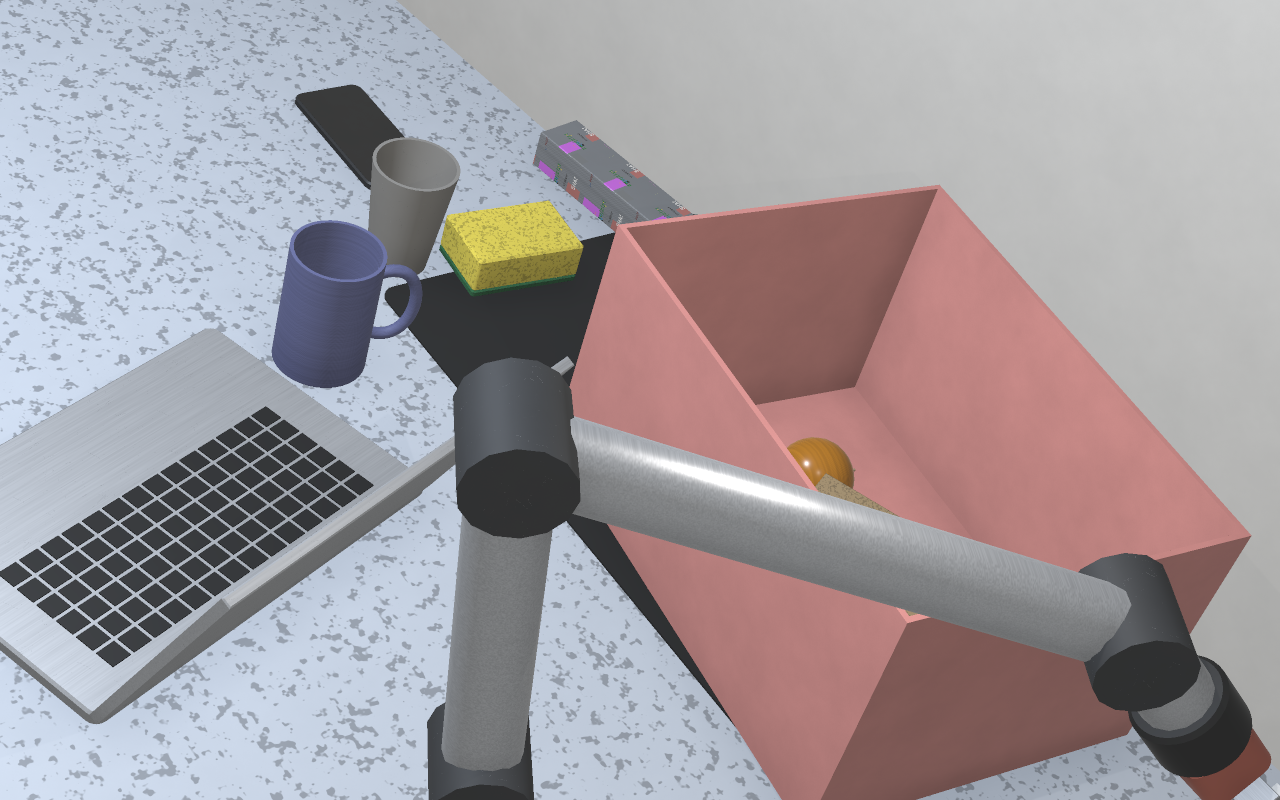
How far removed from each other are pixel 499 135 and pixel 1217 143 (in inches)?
25.97

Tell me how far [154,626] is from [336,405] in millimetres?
285

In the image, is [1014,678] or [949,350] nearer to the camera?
[1014,678]

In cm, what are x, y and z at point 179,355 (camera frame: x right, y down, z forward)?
(-35.8, -3.5, 161.6)

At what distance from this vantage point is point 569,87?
248.8 cm

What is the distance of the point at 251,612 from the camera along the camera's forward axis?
1434mm

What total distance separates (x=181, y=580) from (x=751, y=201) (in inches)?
41.03

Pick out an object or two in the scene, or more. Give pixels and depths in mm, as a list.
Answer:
- laptop (177, 516): 1489 mm
- box (602, 178): 1885 mm

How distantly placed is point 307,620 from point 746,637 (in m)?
0.309

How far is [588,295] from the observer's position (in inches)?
71.42

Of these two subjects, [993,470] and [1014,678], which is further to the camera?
[993,470]

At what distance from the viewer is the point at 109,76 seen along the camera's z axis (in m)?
1.883

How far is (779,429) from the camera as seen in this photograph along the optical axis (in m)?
1.738

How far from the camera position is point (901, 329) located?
1736 mm

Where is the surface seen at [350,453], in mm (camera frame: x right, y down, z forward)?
(-221, 41, 1582)

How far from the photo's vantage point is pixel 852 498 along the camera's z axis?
1.552 metres

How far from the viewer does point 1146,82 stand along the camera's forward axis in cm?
189.9

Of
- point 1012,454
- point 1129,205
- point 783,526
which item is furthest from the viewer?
point 1129,205
